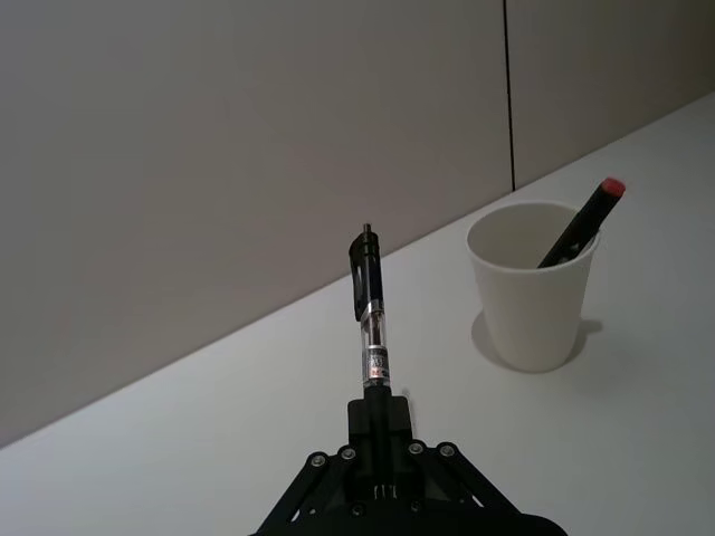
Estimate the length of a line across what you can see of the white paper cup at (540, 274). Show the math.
Actual size ≈ 12.2 cm
Edges: (523, 202), (562, 363)
Size in pixels = √((562 - 523)² + (363 - 202)²) = 166 px
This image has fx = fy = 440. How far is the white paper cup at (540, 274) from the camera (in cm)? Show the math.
Depth = focal length × actual size / size in pixels = 440 × 12.2 / 166 = 32.3 cm
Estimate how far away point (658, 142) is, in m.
0.539
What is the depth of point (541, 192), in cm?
53.7
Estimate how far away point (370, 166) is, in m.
0.465
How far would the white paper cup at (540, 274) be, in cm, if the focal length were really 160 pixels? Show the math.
Depth = focal length × actual size / size in pixels = 160 × 12.2 / 166 = 11.8 cm
